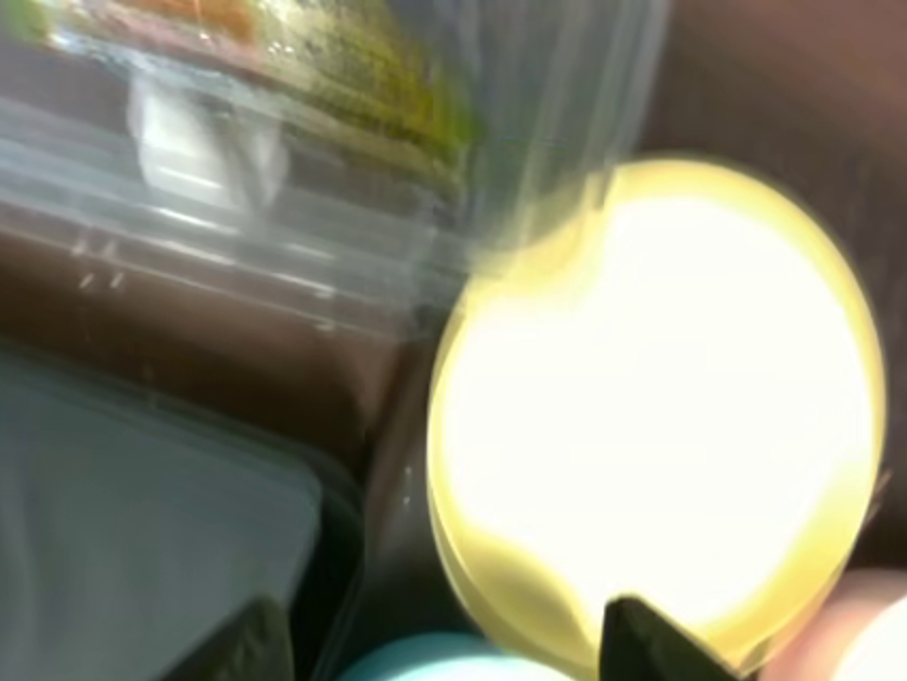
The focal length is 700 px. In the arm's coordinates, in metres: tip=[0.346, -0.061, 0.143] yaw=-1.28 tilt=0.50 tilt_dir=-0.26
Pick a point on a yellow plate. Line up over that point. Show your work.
Yellow plate: at (658, 413)
Going straight down, the gripper lands at: (315, 468)
Error right in the picture ≈ 0.129 m
Error up in the picture ≈ 0.018 m
Picture right, in the arm's axes = (cos(yaw), sin(yaw)) = (cos(-1.28), sin(-1.28)) = (0.287, -0.958)
Picture up, in the arm's axes = (-sin(yaw), cos(yaw)) = (0.958, 0.287)
Move = error right × picture right + error up × picture up = 0.129 × (0.287, -0.958) + 0.018 × (0.958, 0.287) = (0.054, -0.118) m
New position = tip + move = (0.346, -0.061) + (0.054, -0.118) = (0.400, -0.179) m
Distance to move = √(0.054² + (-0.118)²) = 0.130 m
Lined up to begin with (within 0.02 m)? 0.130 ≥ 0.02, so no
